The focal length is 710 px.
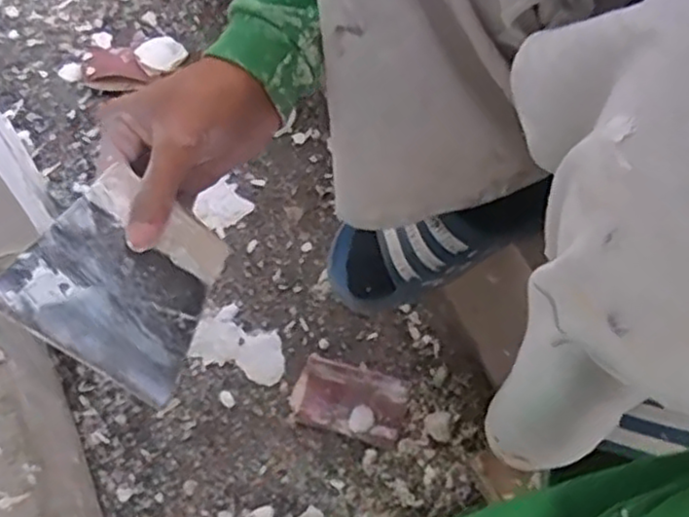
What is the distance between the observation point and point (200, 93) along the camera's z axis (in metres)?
0.380

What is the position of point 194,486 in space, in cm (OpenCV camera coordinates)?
(-16.4, 24.9, 76.0)

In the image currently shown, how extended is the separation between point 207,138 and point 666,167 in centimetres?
25.9

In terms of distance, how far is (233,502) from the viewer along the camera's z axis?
752 mm

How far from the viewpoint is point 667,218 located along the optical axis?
162 millimetres

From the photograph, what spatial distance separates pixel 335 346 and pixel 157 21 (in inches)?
22.46

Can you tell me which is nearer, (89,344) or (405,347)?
(89,344)

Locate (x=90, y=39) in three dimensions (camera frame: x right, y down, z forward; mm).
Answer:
(-381, -328, 1036)

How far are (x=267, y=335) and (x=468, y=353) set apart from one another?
0.785 feet

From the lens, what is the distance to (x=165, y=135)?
1.213 ft

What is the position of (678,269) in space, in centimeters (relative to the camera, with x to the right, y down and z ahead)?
(7.4, 0.2, 16.2)

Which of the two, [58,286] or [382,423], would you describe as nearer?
[58,286]

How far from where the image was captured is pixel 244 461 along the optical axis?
780mm

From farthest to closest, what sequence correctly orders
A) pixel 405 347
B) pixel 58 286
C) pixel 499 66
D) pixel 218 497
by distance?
pixel 405 347
pixel 218 497
pixel 499 66
pixel 58 286

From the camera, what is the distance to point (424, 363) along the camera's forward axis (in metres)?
0.838

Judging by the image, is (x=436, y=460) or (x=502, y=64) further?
(x=436, y=460)

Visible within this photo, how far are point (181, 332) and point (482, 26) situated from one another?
22.7 cm

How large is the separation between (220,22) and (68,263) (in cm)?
78.6

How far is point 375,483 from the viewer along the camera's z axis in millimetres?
780

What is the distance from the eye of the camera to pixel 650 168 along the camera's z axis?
16.3 centimetres

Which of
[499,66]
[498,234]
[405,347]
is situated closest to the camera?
[499,66]

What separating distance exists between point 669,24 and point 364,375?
2.174 feet

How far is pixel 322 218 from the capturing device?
2.993ft
